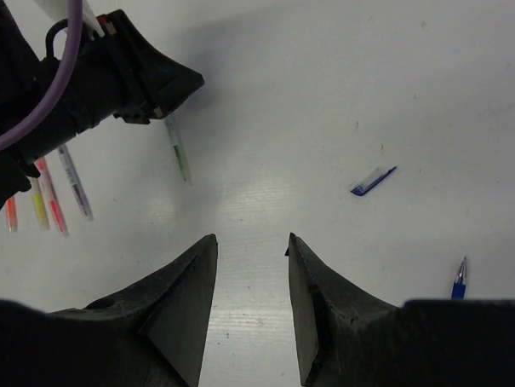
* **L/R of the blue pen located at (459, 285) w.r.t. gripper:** Right.
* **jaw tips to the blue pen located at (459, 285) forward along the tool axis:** 6 centimetres.
